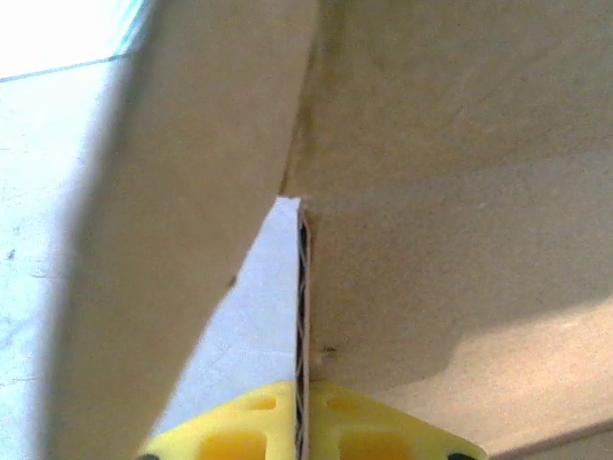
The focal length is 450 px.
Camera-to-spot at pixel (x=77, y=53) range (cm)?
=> 38.4 centimeters
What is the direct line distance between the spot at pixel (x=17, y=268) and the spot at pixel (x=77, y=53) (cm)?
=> 21.4 centimeters
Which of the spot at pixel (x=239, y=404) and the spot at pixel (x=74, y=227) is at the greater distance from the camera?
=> The spot at pixel (x=74, y=227)
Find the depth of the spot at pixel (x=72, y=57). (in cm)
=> 38.6 centimeters
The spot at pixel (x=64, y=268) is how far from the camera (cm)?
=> 26.4 centimeters
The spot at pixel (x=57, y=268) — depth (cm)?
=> 26.4 centimeters
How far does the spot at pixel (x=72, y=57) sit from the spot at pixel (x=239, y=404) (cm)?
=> 40.3 centimeters
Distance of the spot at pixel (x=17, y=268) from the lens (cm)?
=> 26.4 centimeters
